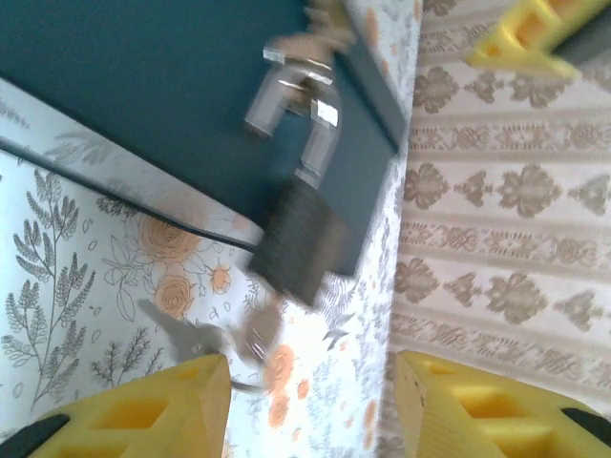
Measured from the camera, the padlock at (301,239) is 101 millimeters away.
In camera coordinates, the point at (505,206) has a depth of 492 millimeters.
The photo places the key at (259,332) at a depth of 303 millimeters.
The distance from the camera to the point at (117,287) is 199 millimeters.
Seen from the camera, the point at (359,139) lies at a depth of 140 millimeters.
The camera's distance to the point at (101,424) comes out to 63 millimeters.
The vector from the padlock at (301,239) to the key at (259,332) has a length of 221 millimeters.
